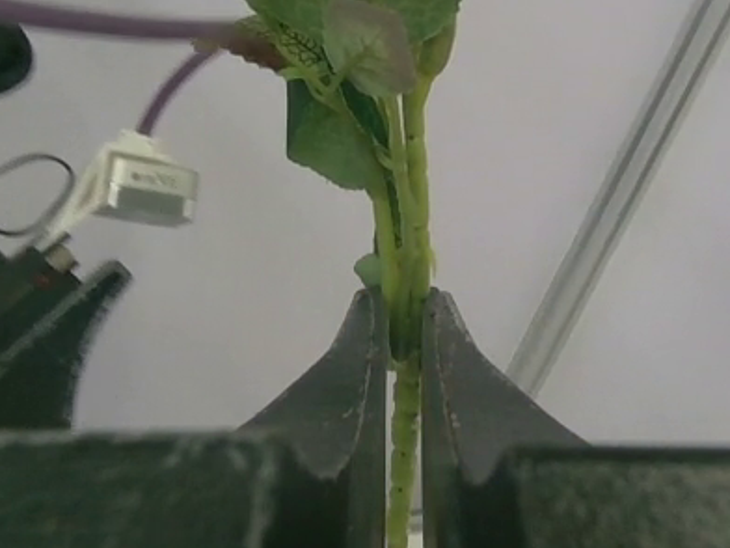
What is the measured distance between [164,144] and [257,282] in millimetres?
144

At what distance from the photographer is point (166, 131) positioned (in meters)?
0.495

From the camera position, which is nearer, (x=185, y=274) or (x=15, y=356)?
(x=15, y=356)

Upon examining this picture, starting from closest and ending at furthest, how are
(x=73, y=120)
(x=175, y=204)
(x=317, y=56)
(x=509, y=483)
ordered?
(x=509, y=483), (x=317, y=56), (x=175, y=204), (x=73, y=120)

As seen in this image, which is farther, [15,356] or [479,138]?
[479,138]

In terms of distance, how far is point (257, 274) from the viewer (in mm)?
591

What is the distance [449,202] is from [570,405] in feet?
0.864

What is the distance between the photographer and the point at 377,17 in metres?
0.109

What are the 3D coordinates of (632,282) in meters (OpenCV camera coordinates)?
(0.253, 0.008, 0.673)

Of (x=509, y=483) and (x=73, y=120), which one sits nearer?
(x=509, y=483)

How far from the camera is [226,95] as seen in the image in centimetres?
49.3

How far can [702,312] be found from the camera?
1.992ft

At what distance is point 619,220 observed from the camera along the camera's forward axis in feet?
2.214

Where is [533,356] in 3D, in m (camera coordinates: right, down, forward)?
(0.177, 0.087, 0.759)

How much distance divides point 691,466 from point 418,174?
0.106m

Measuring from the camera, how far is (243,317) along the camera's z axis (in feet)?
2.007

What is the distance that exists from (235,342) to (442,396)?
21.49 inches

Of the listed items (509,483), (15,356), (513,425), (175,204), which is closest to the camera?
(509,483)

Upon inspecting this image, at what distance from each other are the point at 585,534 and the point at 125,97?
48.5 centimetres

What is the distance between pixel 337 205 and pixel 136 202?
0.875ft

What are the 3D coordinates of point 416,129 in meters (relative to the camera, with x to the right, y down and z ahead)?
(0.009, -0.026, 0.130)

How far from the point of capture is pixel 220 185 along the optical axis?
0.534 m

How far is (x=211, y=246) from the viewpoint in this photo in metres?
0.562
